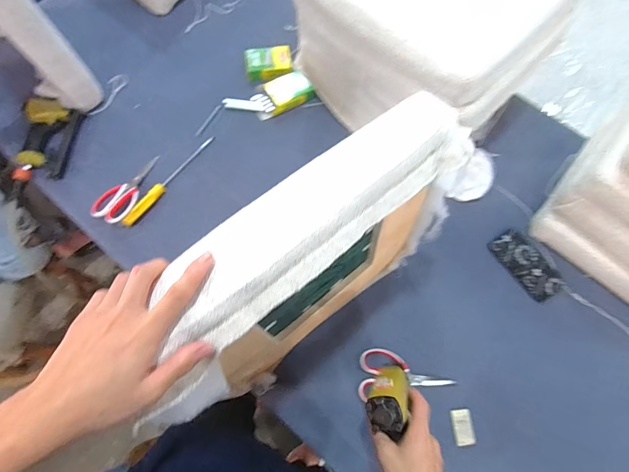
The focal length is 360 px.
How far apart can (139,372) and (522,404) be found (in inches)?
30.35

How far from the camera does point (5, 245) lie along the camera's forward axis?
87.7cm

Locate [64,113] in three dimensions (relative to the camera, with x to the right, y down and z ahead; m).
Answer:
(-0.621, -0.303, 0.885)

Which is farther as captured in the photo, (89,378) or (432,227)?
(432,227)

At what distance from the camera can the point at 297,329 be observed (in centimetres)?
66.4

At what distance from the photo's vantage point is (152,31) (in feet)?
3.46

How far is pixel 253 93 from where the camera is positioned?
3.205 ft

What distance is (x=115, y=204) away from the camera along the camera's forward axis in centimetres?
81.1

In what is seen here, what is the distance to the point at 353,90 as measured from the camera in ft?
2.67

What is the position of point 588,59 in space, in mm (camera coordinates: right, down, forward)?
(982, -631, 1275)

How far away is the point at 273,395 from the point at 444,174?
1.742 ft

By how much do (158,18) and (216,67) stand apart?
0.876 ft

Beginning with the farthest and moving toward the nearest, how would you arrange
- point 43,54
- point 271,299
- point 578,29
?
point 578,29
point 43,54
point 271,299

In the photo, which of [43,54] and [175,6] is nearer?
[43,54]

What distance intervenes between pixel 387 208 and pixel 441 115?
128 mm

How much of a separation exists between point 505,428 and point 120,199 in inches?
37.92

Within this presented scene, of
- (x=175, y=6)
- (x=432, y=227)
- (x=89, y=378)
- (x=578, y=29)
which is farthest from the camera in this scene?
(x=578, y=29)

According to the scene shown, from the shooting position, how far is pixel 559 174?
0.90 metres

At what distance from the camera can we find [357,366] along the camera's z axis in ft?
2.41

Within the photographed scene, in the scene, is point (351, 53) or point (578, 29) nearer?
point (351, 53)

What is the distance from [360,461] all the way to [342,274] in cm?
35.2

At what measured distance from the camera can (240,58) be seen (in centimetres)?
101.3

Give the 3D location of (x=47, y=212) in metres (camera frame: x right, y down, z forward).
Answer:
(-1.083, -0.095, 1.446)
